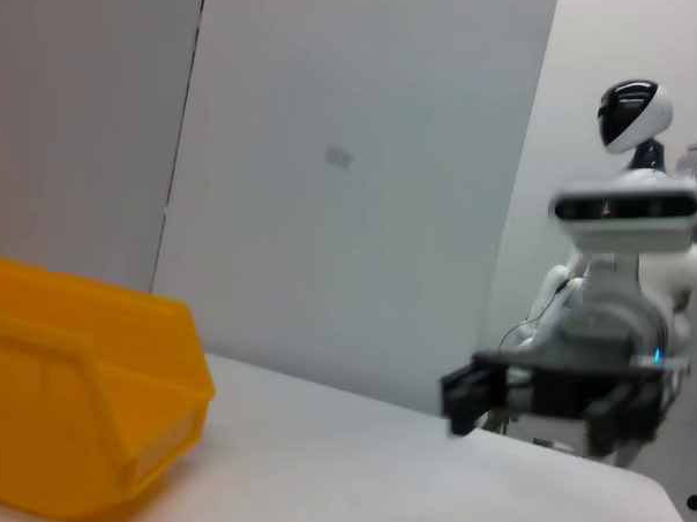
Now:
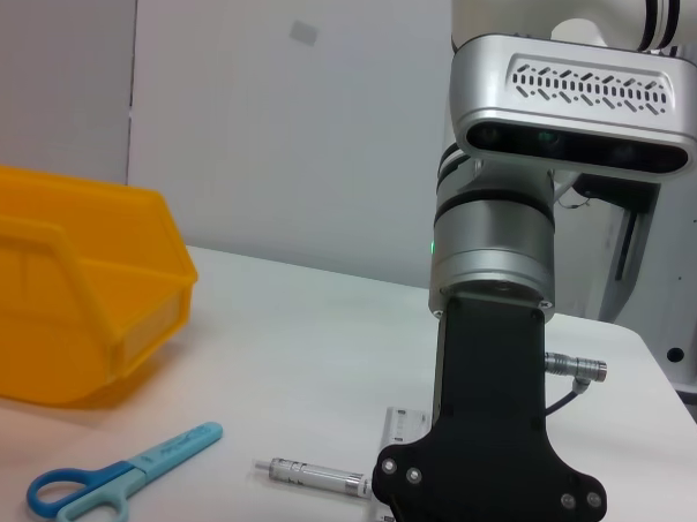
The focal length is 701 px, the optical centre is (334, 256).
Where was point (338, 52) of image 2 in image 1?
[370, 177]
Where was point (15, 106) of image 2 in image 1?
[54, 206]
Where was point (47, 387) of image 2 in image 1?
[52, 501]
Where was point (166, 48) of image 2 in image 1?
[206, 163]
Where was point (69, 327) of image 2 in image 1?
[83, 440]
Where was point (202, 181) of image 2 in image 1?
[226, 290]
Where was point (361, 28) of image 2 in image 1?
[394, 157]
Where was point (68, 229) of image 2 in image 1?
[92, 335]
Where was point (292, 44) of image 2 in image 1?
[326, 167]
